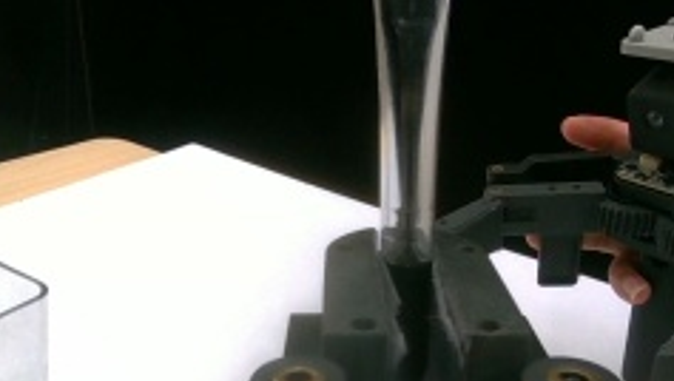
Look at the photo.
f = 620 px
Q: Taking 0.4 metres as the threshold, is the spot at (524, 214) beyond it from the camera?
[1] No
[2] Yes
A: [1]
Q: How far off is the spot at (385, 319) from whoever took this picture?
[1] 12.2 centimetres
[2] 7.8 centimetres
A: [2]
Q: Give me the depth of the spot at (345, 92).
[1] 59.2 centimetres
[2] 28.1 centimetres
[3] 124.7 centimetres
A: [3]
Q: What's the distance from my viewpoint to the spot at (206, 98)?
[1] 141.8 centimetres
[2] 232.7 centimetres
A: [1]
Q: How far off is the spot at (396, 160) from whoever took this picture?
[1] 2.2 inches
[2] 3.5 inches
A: [2]
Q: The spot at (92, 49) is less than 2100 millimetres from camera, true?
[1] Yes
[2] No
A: [1]
